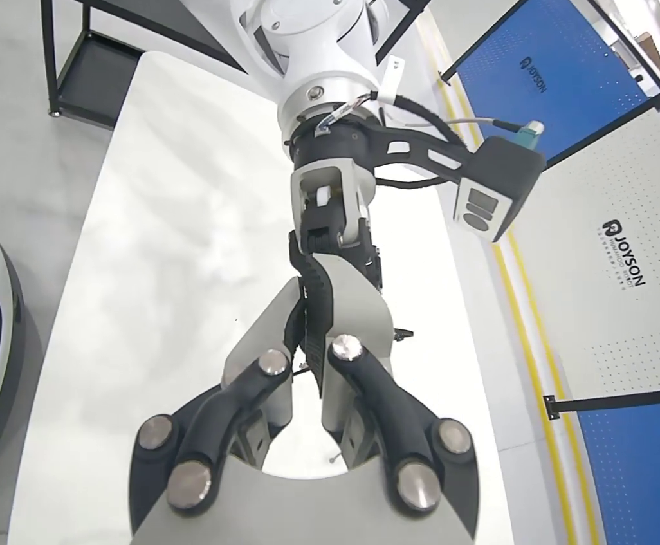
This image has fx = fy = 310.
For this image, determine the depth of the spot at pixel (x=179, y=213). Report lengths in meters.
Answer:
roughly 0.326 metres
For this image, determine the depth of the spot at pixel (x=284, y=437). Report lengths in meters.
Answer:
roughly 0.335 metres
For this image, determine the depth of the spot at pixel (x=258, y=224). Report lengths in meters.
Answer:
roughly 0.392 metres
